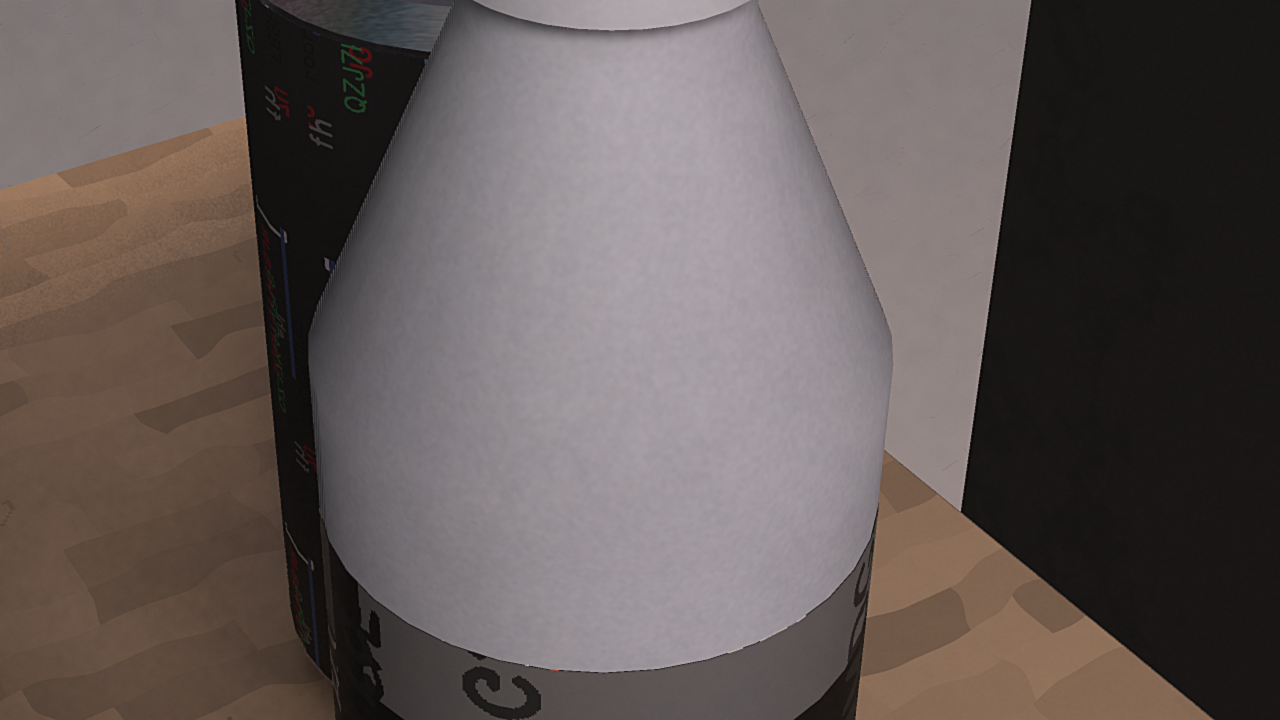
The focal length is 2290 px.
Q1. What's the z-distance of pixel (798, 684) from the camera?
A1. Approximately 21.7 cm.

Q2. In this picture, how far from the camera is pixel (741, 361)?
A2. Approximately 19.5 cm.

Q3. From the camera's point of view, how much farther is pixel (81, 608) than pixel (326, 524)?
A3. Approximately 14.5 cm.

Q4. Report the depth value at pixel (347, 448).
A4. Approximately 20.5 cm.

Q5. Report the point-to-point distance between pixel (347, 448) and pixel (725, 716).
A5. Approximately 4.3 cm.

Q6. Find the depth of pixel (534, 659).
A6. Approximately 20.5 cm.

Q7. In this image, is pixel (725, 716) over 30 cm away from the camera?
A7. No.

